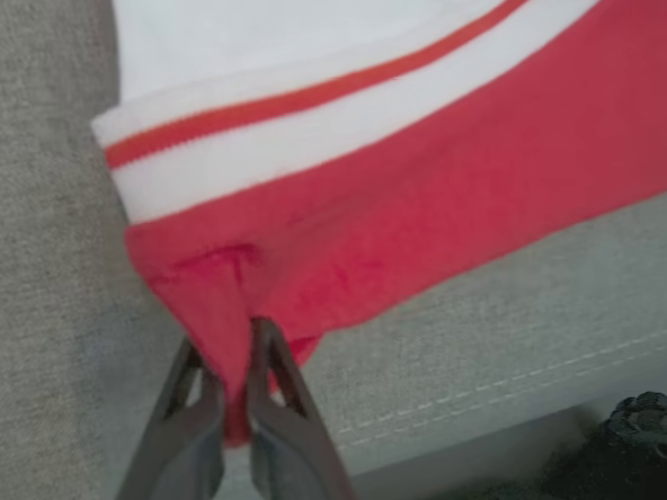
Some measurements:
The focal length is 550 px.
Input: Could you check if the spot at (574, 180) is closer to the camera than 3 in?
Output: No.
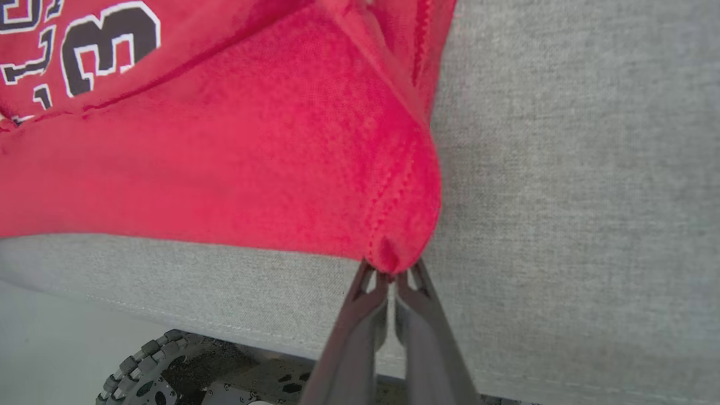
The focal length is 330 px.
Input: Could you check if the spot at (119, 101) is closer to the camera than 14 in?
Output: Yes.
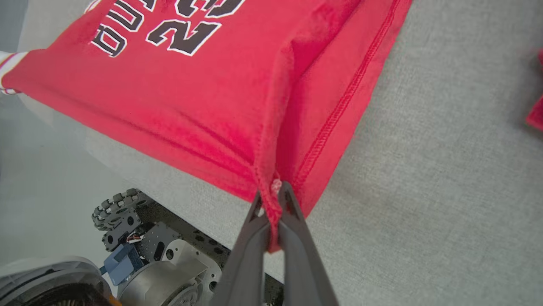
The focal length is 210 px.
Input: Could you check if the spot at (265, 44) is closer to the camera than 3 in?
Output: No.
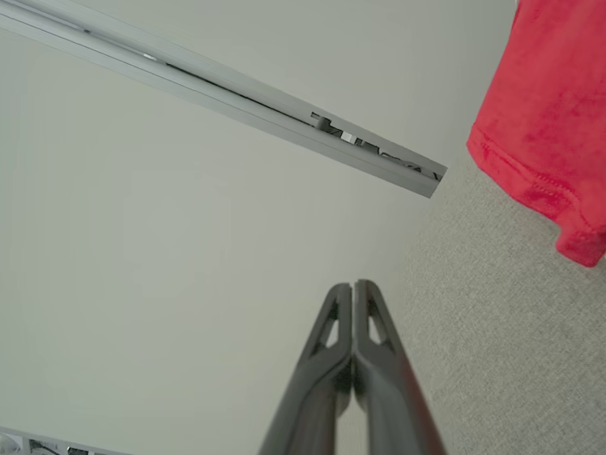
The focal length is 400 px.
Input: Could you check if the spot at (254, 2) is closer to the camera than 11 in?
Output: No.
